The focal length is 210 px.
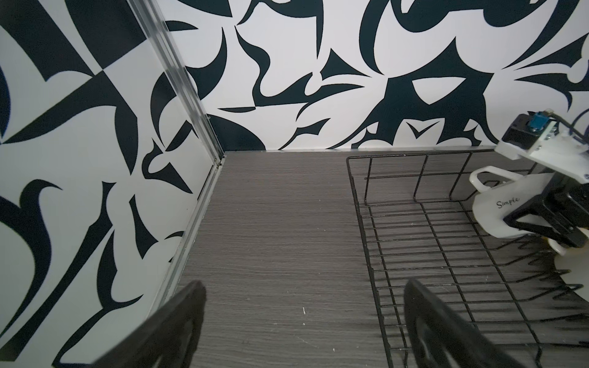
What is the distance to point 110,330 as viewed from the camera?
34.1 cm

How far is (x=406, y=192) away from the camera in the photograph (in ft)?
1.60

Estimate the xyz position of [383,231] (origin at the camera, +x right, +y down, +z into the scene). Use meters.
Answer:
(0.170, 0.108, 0.431)

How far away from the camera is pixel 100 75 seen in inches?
12.82

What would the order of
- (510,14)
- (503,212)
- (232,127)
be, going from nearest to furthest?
(503,212), (510,14), (232,127)

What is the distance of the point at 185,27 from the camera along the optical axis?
426mm

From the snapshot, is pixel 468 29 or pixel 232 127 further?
pixel 232 127

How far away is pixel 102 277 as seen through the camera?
33.0 centimetres

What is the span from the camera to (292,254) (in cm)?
41.7

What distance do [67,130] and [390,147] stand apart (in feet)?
2.22

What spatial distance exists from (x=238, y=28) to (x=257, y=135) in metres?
0.25

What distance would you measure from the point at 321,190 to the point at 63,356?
47.9 centimetres

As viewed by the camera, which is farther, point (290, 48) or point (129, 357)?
point (290, 48)

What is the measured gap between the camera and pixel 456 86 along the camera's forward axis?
0.49 m

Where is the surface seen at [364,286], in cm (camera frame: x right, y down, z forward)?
(11.3, 18.7, 37.1)

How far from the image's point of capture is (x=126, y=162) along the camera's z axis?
1.212 feet

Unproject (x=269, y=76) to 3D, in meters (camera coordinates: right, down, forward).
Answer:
(-0.079, -0.223, 0.489)

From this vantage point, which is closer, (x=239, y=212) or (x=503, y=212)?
(x=503, y=212)

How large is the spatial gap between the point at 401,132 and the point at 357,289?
16.31 inches

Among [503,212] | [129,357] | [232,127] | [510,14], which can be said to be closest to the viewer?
[129,357]

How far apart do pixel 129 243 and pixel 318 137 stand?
0.48m

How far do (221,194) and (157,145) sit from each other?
17.0 centimetres

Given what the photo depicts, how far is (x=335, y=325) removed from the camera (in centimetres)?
33.9
